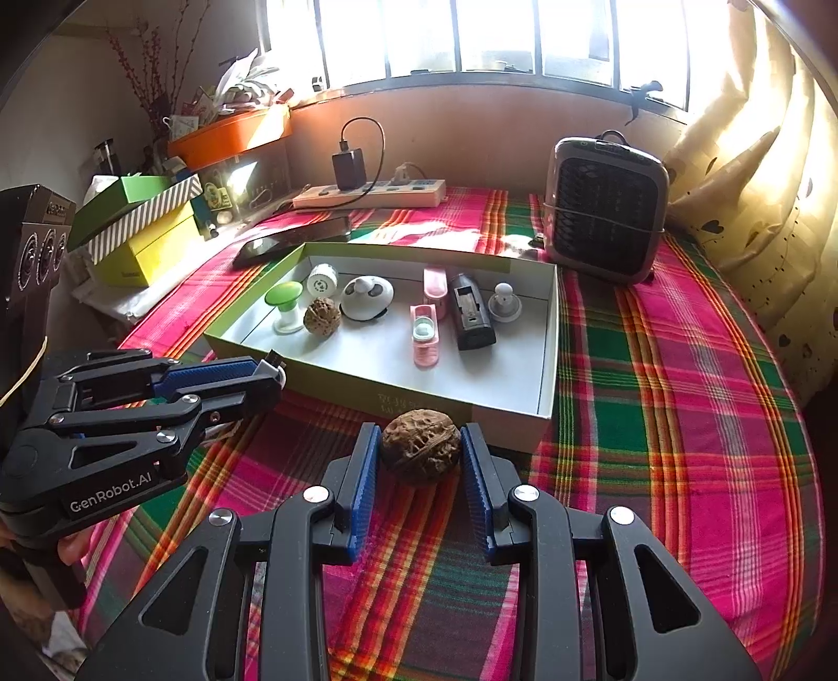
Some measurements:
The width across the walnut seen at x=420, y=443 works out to 2.8 cm.
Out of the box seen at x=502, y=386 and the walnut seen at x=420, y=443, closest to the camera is the walnut.
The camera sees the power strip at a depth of 42.9 cm.
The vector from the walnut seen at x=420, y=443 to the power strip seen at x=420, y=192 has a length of 41.6 cm.
